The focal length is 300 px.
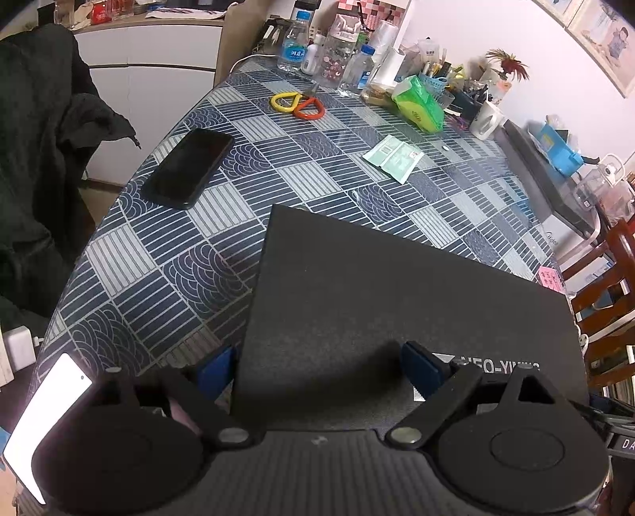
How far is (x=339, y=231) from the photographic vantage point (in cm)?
18.2

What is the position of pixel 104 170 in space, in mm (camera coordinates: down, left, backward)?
(-467, 935, -977)

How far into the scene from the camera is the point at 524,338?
179 millimetres

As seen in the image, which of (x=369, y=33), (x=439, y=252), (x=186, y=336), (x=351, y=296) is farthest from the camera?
(x=369, y=33)

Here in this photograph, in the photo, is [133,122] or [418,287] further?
[133,122]

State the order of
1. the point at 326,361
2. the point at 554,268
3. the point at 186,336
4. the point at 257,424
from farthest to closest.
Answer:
the point at 554,268, the point at 186,336, the point at 326,361, the point at 257,424

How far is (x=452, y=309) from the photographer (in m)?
0.172

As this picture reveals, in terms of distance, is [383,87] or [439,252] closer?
[439,252]

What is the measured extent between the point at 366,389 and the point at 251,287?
200mm

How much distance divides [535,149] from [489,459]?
1.229 meters

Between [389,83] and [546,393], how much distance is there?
90.7 centimetres

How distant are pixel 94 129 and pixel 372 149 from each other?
0.485m

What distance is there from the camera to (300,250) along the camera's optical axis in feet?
0.553

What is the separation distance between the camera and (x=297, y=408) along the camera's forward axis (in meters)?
0.121

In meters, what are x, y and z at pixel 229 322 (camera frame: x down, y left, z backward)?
(0.044, 0.088, -0.280)

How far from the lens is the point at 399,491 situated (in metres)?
0.042

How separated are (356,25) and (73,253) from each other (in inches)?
28.90

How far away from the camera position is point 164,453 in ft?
0.160

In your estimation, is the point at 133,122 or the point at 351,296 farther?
the point at 133,122

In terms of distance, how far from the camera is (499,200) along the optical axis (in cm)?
59.3

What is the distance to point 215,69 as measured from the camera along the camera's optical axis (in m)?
0.643

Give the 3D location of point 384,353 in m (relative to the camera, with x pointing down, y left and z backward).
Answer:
(0.039, -0.034, -0.147)

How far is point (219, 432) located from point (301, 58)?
2.613 feet
